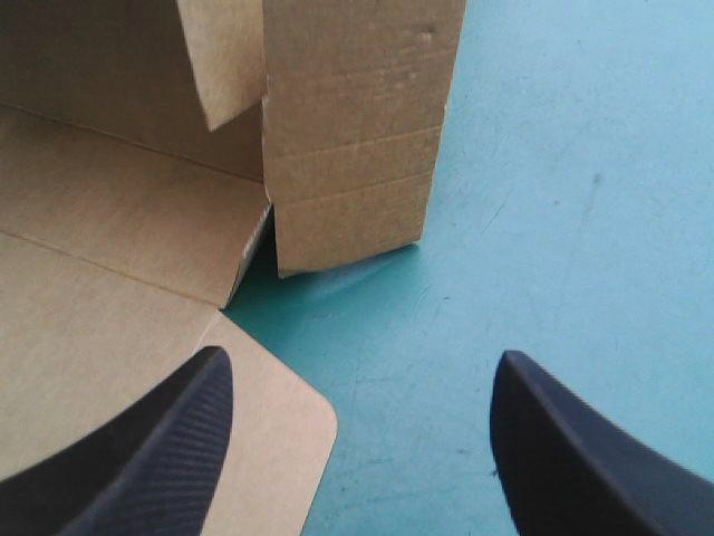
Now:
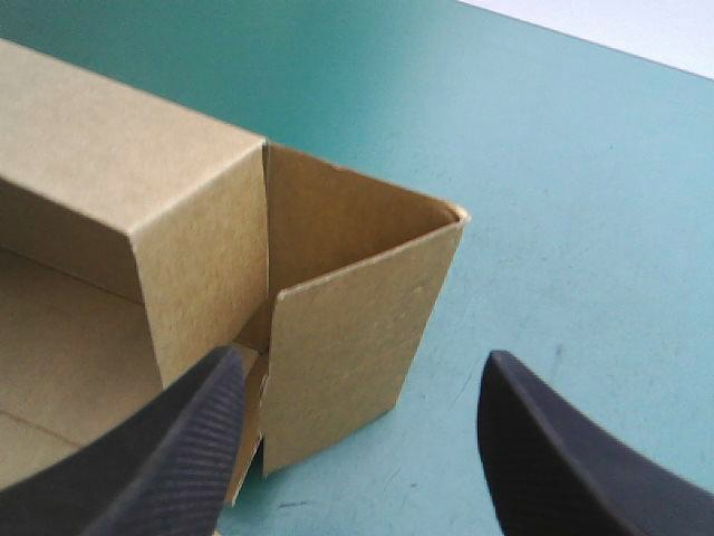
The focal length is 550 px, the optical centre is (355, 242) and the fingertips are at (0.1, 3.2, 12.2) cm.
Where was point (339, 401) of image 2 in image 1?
[352, 189]
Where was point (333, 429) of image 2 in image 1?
[349, 233]
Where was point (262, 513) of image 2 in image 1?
[292, 319]
